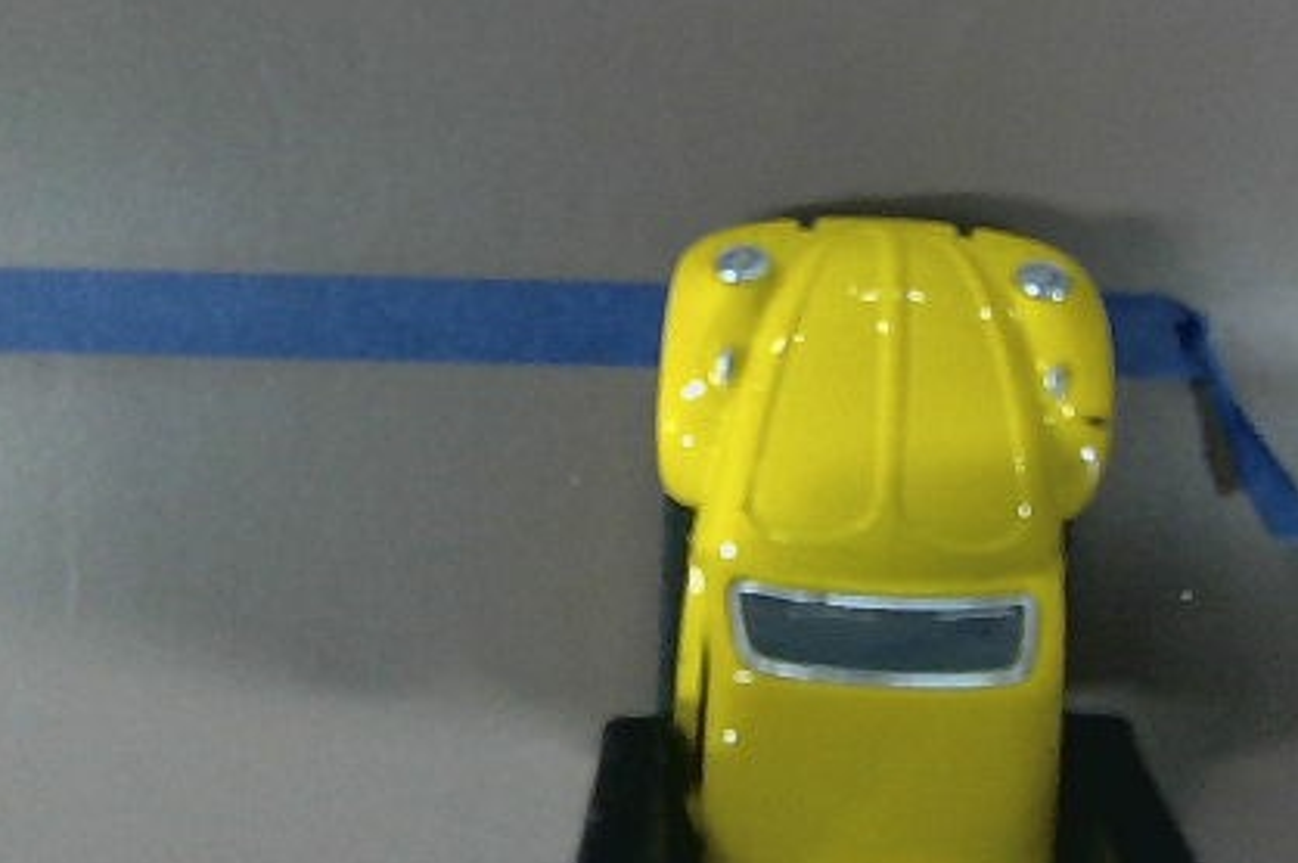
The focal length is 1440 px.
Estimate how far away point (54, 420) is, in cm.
17.5
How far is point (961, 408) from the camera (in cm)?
14.3
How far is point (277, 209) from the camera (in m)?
0.172
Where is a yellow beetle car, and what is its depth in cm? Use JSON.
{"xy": [886, 389], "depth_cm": 14.3}
